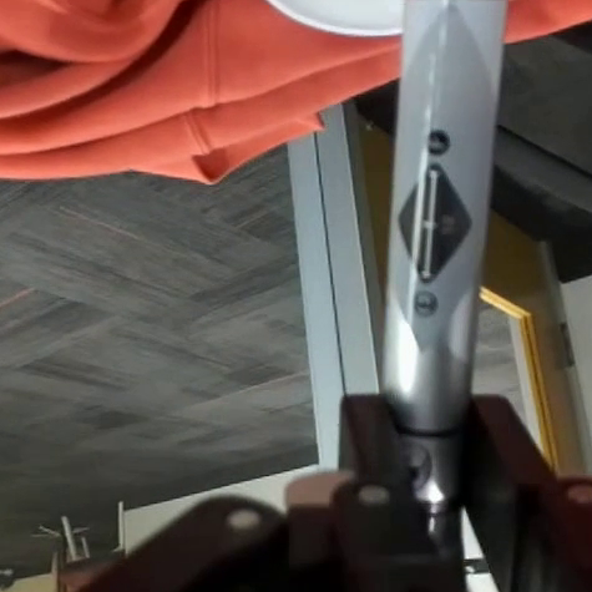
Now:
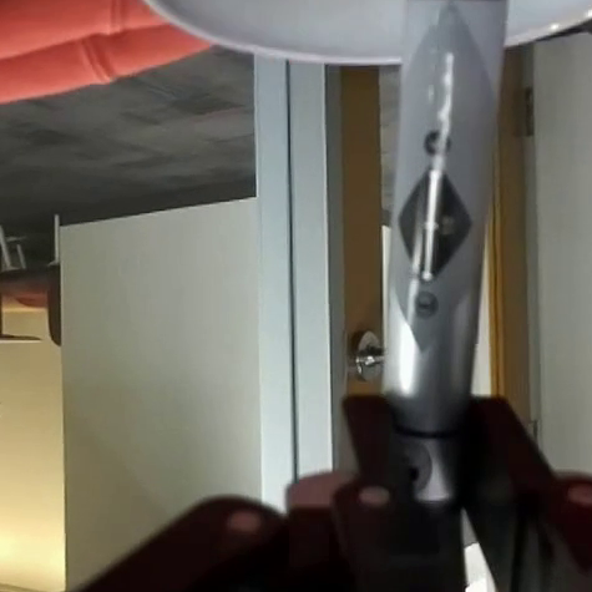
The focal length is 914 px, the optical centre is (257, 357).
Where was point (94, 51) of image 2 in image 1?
[194, 123]
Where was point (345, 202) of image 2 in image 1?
hidden
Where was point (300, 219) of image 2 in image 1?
hidden
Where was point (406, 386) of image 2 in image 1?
moved
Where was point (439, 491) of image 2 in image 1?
moved
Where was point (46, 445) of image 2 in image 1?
out of view
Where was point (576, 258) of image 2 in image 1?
out of view
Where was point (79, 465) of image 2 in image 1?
out of view
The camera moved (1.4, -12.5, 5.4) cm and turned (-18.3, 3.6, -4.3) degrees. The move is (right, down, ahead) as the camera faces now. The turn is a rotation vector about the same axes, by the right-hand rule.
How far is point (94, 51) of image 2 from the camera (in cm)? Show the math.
In image 1: (194, 123)
Lens distortion: small
Corrected for the turn = (194, 123) rotated by (18.3, -3.6, 4.3) degrees = (154, -239)
Disparity in y = -239 − 51 = -290 px
Pixels from centre = -239 − 357 = -596 px
Depth = (focal length × move down − pixels from centre × move ahead) ÷ disparity = (914 × (-12.5) − (-596) × 5.4) ÷ (-290) = (-11425 − (-3218.4)) ÷ (-290) = -8206.6 ÷ (-290) = 28.3 cm
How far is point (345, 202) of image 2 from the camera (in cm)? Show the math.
In image 1: hidden, so can't triangulate
Estimated depth ≈ 148.1 cm
